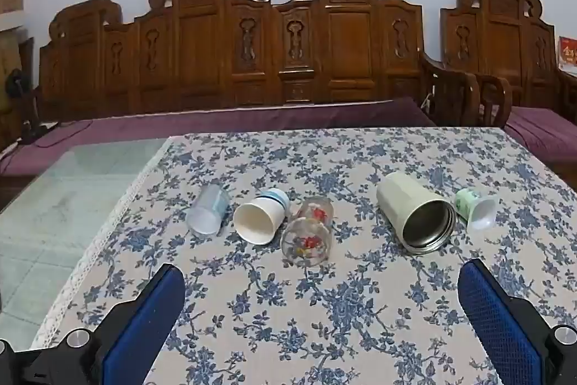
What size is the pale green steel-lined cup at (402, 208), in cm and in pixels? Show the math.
True span ≈ 14.0 cm
Edges: (376, 191), (448, 239)
Span in the image = √((448 - 376)² + (239 - 191)²) = 87 px
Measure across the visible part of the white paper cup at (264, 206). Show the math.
True span ≈ 9.5 cm
Edges: (245, 239), (275, 188)
Span in the image = √((275 - 245)² + (239 - 188)²) = 59 px
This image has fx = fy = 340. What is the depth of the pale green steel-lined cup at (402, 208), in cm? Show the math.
Depth = focal length · true span / span in the image = 340 · 14.0 / 87 = 54.7 cm
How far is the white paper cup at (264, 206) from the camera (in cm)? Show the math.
Depth = focal length · true span / span in the image = 340 · 9.5 / 59 = 54.7 cm
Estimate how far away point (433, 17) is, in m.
1.496
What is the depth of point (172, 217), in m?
0.568
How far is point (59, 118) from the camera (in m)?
1.489
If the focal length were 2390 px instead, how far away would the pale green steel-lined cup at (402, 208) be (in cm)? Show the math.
Depth = focal length · true span / span in the image = 2390 · 14.0 / 87 = 384.6 cm
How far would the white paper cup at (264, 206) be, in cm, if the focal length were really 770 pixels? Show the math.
Depth = focal length · true span / span in the image = 770 · 9.5 / 59 = 124.0 cm
